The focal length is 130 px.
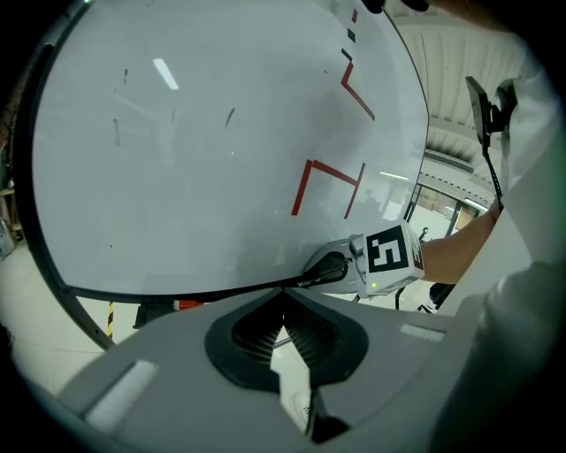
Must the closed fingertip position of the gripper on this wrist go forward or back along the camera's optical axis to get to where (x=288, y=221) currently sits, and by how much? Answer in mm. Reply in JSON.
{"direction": "forward", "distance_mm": 87}

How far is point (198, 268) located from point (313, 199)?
0.631 feet

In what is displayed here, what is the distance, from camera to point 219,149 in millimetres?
114

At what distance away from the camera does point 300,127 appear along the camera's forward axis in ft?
0.472

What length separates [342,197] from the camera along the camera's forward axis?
24.1 cm

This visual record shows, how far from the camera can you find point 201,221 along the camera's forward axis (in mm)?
134

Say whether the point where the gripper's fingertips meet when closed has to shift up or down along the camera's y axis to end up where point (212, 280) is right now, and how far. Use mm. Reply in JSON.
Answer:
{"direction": "down", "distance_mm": 27}

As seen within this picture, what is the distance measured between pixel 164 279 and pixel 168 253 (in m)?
0.042

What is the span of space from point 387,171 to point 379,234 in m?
0.277

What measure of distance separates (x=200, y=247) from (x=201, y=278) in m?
0.051

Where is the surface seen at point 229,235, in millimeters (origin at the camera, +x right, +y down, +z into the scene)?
(-66, 14, 159)

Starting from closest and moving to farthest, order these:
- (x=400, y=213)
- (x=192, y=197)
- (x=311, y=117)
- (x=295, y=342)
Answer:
(x=295, y=342) < (x=192, y=197) < (x=311, y=117) < (x=400, y=213)

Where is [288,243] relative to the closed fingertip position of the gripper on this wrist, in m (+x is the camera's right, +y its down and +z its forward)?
(0.002, -0.022, 0.107)

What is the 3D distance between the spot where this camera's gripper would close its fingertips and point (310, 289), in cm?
14.7

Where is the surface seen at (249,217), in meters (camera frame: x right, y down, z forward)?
(-0.041, -0.009, 0.162)

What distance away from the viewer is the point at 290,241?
217mm

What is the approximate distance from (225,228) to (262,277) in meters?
0.113

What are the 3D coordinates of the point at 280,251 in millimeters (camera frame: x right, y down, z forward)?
(-3, 44, 216)

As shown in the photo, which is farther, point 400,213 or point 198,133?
point 400,213

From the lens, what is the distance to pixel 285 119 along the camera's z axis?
0.429ft

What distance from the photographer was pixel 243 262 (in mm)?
186

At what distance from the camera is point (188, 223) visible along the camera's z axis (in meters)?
0.127

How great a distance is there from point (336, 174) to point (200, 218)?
209 millimetres

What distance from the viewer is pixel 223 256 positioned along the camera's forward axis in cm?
16.5

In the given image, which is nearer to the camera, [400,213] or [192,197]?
[192,197]

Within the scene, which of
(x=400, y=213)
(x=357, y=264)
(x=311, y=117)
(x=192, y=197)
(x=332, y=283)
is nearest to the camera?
(x=192, y=197)

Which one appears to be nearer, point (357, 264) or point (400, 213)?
point (357, 264)
